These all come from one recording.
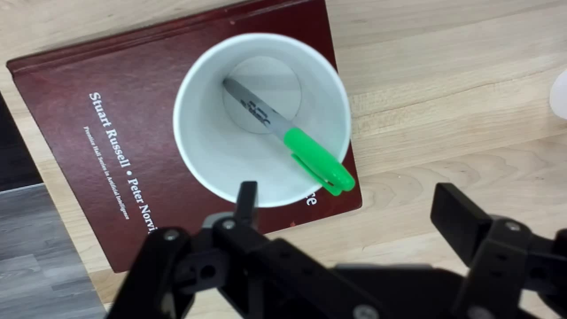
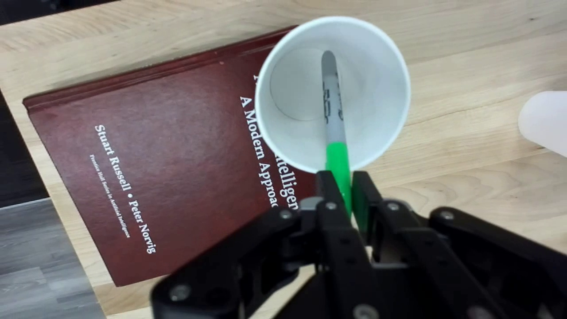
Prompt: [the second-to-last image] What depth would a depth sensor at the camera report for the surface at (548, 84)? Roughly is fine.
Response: 32 cm

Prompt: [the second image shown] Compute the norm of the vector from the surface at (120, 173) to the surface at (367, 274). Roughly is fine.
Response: 28 cm

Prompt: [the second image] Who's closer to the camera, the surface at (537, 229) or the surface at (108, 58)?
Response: The surface at (108, 58)

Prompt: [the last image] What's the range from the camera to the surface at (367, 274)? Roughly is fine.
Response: 8 cm

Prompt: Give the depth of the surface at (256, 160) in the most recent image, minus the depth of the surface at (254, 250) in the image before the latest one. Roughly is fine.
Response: 21 cm

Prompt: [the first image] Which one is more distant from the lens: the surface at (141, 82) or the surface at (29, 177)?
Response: The surface at (29, 177)

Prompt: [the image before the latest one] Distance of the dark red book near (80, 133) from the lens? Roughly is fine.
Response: 26 cm

